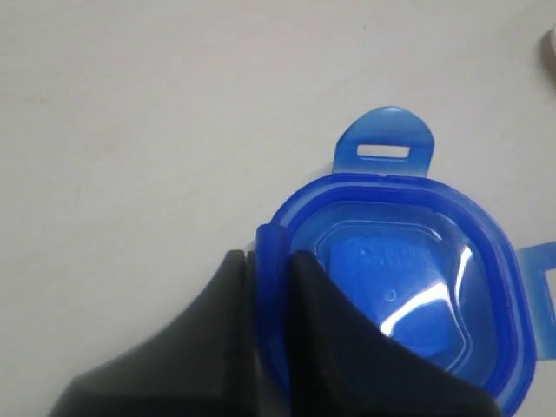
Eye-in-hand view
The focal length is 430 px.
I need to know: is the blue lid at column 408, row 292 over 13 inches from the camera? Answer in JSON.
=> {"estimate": false}
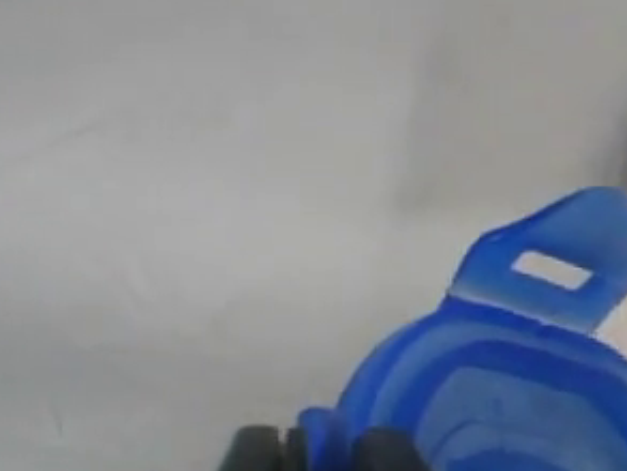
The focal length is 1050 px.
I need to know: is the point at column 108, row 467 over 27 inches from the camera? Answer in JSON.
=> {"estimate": false}
